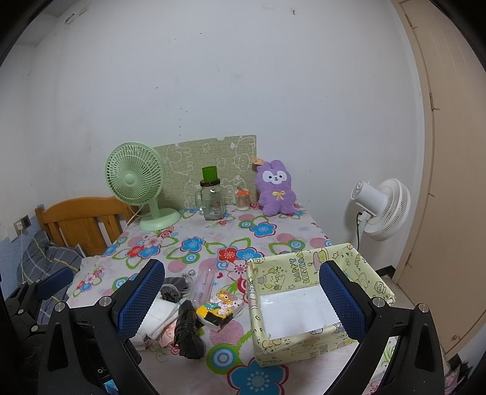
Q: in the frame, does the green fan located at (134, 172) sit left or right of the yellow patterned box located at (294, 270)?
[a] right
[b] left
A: [b]
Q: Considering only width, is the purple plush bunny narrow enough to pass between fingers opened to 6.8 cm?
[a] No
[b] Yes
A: [a]
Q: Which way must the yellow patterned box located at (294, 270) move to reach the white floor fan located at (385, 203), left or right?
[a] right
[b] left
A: [a]
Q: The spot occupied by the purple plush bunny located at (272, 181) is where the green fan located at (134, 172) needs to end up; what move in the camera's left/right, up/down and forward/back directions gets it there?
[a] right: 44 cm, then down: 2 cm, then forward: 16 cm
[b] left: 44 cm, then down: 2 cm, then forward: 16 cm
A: [a]
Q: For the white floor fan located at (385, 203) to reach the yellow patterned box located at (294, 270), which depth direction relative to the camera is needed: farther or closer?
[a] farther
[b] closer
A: [b]
